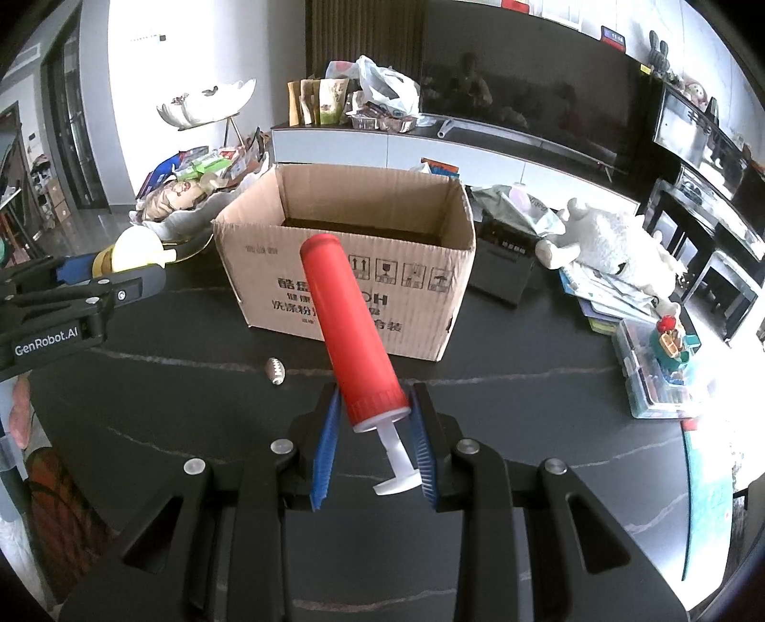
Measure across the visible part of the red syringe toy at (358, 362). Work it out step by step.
Actual span ≈ 2.3 cm
Endpoints: (334, 372), (386, 353)
Apparent span = √((386 − 334)² + (372 − 353)²) = 55 px
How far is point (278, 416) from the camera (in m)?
0.269
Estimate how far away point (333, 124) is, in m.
1.301
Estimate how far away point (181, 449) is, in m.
0.230
